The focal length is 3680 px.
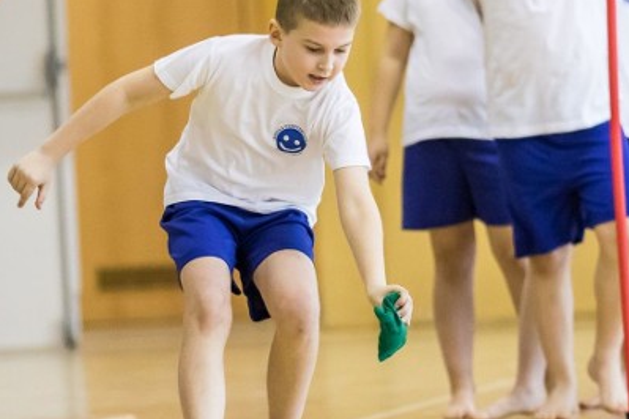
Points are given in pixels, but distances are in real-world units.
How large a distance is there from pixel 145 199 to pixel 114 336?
2.27 meters

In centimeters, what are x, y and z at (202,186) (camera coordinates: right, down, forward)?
(-23, -5, 758)

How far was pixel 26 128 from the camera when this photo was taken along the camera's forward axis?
19.0 metres

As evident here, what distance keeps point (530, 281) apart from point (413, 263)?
318 inches

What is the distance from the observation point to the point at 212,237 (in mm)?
7406

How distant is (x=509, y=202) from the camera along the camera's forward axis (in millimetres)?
9953

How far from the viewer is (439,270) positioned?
10807 millimetres

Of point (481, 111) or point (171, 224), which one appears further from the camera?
point (481, 111)

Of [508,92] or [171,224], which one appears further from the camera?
[508,92]

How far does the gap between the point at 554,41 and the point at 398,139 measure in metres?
8.61

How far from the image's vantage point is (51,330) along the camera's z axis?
62.3 ft

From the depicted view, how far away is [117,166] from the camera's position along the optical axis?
22017 millimetres

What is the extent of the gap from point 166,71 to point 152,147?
1454 centimetres

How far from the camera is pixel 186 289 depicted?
7.37m

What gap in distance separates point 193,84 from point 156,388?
19.9ft

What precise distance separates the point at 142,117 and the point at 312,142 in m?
14.4

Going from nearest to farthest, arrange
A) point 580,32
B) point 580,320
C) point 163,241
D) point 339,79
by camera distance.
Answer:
point 339,79
point 580,32
point 580,320
point 163,241

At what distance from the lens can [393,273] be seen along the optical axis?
61.0ft

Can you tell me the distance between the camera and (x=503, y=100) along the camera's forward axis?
995cm

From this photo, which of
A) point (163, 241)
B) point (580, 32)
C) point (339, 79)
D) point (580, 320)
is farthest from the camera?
point (163, 241)

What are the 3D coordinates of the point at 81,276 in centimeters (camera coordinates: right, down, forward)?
(-140, 40, 2198)

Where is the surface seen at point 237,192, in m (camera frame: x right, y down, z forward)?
(-0.16, -0.03, 7.56)

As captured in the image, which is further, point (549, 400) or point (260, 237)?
point (549, 400)
